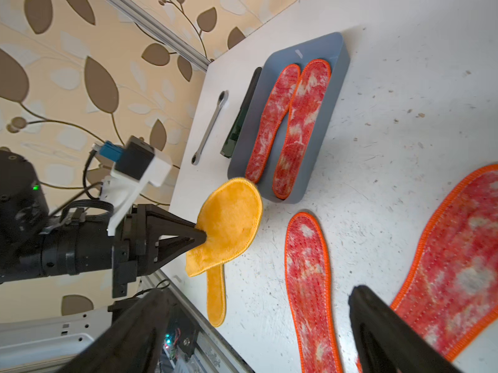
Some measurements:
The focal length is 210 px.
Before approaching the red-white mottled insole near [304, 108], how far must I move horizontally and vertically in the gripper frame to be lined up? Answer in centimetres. In the tool frame, pointing the fingers straight at the red-white mottled insole near [304, 108] calls for a shift of 8.5 centimetres right and 3.3 centimetres up.
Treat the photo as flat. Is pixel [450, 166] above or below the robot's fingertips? Pixel [450, 166] appears above the robot's fingertips in the photo.
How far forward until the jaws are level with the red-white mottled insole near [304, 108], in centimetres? Along where the gripper points, the separation between its tips and the red-white mottled insole near [304, 108] is 32.1 centimetres.
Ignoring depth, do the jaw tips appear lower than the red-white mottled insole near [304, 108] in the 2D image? Yes.
